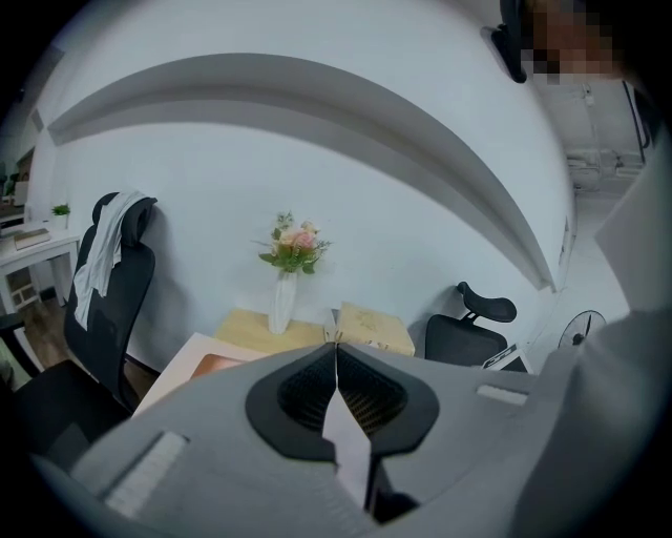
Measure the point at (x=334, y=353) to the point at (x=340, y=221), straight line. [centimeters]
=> 46.1
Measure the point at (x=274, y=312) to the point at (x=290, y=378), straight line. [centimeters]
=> 42.3
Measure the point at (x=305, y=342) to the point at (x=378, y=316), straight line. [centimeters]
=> 25.9
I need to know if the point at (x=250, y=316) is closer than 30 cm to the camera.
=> no
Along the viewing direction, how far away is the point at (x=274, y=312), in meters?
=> 0.443
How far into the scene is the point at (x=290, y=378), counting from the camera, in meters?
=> 0.063
